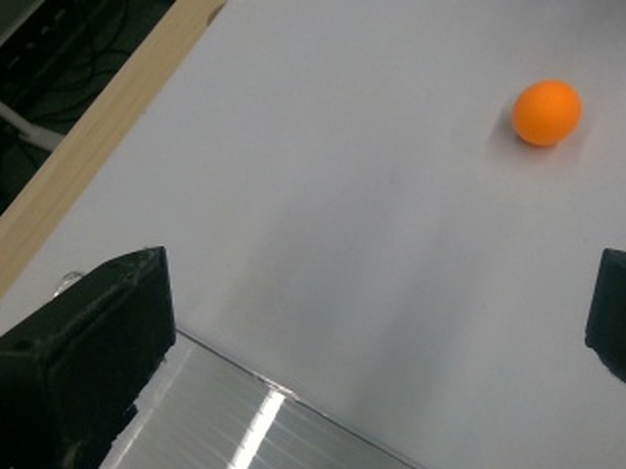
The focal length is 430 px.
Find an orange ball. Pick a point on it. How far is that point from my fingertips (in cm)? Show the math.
Where the fingertips would meet: pixel (378, 262), depth ≈ 11.4 cm
Orange ball: pixel (548, 104), depth ≈ 25.7 cm
Forward = object depth - fingertip depth = 25.7 - 11.4 = 14.3 cm
Right of the fingertips ≈ 11.6 cm
Down from the fingertips ≈ -8.7 cm
Distance = √(forward² + right² + down²) = √(14.3² + 11.6² + (-8.7)²) = 20.4 cm
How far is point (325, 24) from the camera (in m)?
0.385
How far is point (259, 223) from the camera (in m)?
0.310
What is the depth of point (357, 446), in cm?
23.4
